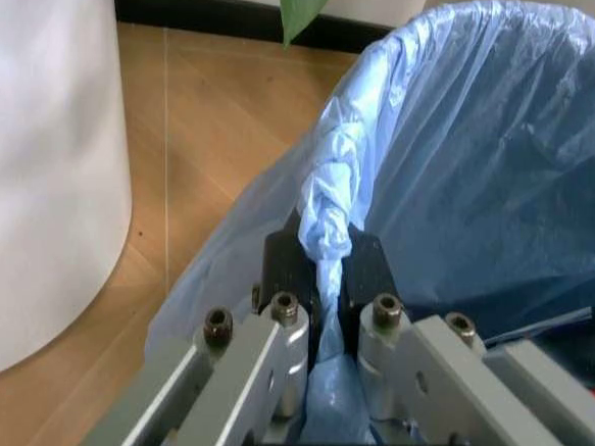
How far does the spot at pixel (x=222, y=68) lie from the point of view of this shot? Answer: 676 mm
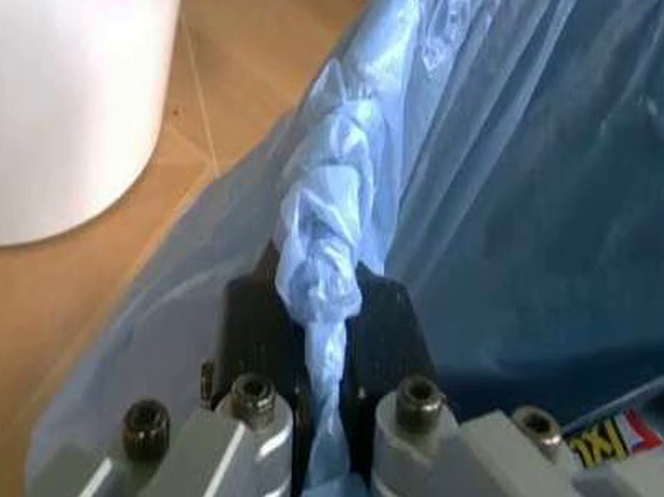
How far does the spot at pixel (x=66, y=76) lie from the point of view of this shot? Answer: 387 mm
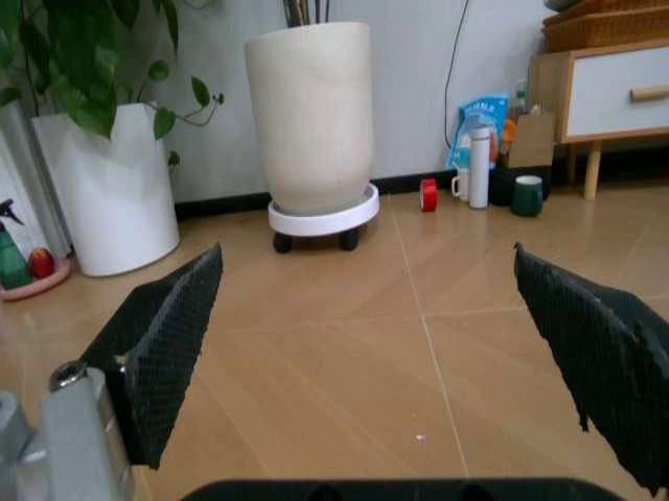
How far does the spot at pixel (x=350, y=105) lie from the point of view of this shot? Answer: 1006 mm
